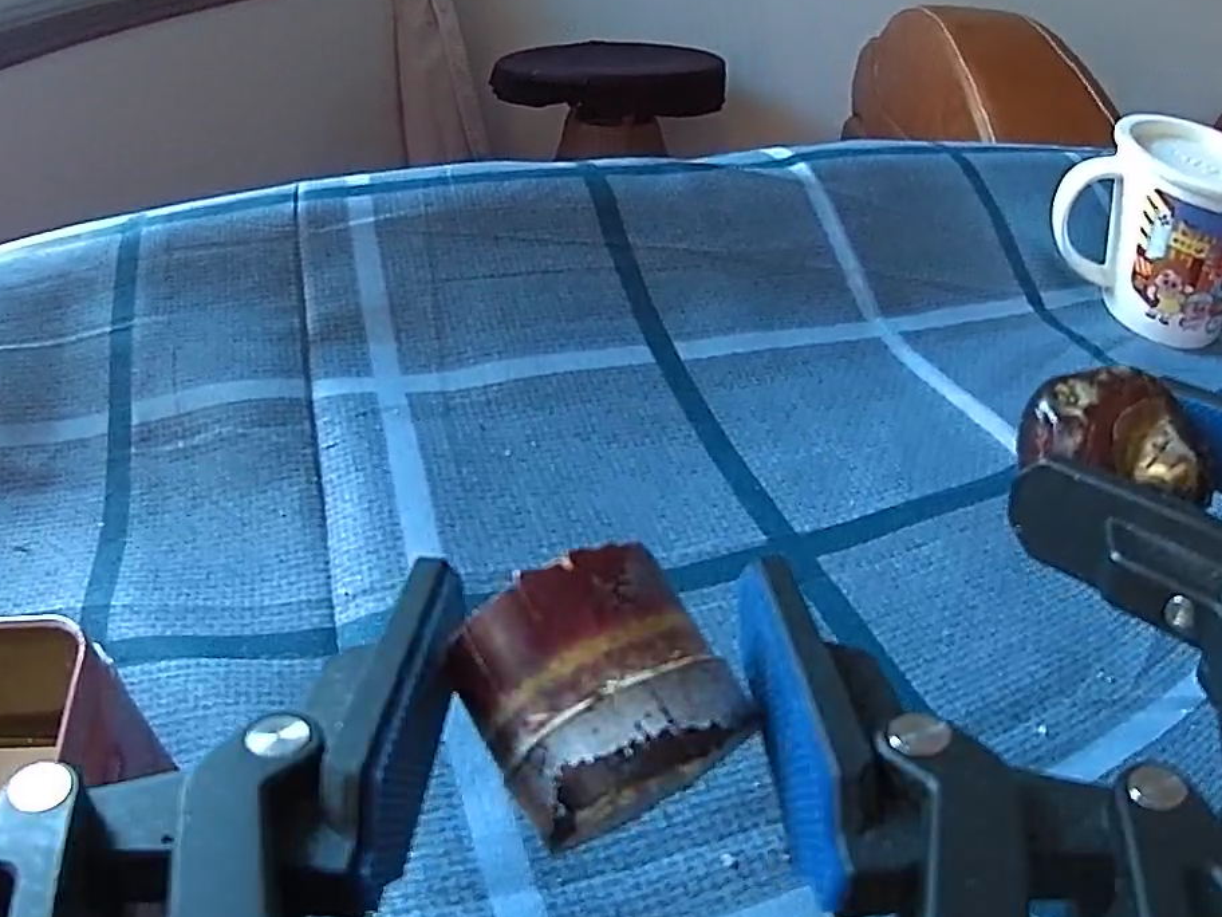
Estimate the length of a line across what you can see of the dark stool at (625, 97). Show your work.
Actual size ≈ 52.7 cm
Edges: (511, 103), (724, 93)
Apparent size = sqrt((724 - 511)^2 + (103 - 93)^2) = 213 px
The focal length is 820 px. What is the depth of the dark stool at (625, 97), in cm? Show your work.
Depth = focal length * actual size / apparent size = 820 * 52.7 / 213 = 202.9 cm
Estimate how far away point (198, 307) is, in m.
0.294
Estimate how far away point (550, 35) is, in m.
2.345
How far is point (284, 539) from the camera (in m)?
0.232
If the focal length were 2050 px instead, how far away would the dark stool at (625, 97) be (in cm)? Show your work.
Depth = focal length * actual size / apparent size = 2050 * 52.7 / 213 = 507.2 cm
